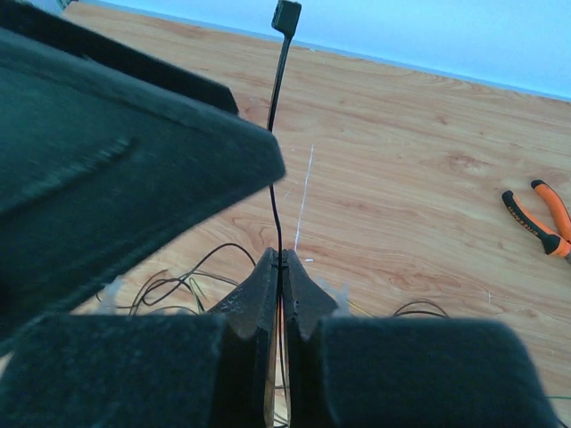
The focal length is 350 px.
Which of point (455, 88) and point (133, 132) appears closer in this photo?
point (133, 132)

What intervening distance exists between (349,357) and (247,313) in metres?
0.052

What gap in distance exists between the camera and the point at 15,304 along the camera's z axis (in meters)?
0.069

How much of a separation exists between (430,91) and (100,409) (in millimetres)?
592

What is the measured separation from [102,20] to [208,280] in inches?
21.47

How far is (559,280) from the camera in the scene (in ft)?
1.328

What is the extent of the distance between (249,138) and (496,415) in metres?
0.067

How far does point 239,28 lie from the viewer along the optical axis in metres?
0.626

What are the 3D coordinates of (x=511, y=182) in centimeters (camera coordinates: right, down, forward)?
(30.6, -3.9, 46.0)

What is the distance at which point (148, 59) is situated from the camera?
0.354 ft

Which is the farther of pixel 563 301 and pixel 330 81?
pixel 330 81

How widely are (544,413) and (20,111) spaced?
82 mm

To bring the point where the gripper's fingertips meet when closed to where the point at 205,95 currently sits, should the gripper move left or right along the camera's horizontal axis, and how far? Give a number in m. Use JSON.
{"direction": "left", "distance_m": 0.020}

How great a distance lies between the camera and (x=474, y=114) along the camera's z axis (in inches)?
20.04

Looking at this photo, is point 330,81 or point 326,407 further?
point 330,81

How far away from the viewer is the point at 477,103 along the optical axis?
51.6cm

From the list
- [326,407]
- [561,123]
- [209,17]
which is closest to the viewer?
[326,407]

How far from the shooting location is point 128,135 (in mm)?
69

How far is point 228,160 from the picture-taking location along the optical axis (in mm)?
80

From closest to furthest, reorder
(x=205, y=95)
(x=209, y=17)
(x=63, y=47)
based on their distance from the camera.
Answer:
(x=63, y=47), (x=205, y=95), (x=209, y=17)

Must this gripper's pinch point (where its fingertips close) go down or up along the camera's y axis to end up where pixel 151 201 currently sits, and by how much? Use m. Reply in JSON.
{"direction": "up", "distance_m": 0.022}

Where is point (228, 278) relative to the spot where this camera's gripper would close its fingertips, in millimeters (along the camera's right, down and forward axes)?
(-60, 62, 274)

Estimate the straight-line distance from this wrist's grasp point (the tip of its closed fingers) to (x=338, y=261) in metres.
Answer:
0.290

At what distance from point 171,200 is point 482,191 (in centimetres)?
47.7

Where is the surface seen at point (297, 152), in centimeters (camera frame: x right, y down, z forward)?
(2.1, -8.4, 49.4)

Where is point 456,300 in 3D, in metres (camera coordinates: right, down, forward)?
(0.201, 0.104, 0.400)

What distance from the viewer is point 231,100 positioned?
12.4 cm
